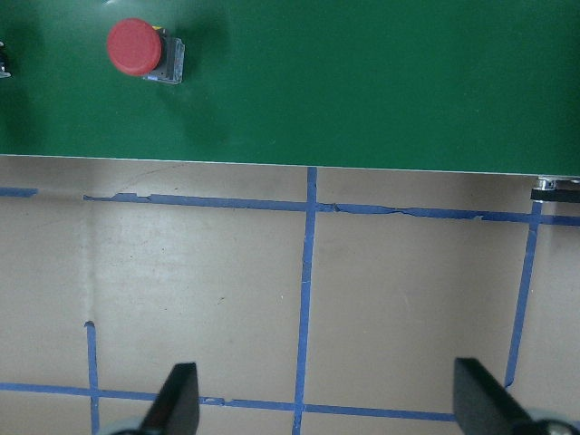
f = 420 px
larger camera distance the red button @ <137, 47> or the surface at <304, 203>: surface at <304, 203>
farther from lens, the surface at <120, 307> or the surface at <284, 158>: surface at <120, 307>
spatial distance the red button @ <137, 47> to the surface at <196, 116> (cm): 8
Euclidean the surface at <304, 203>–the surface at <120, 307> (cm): 24
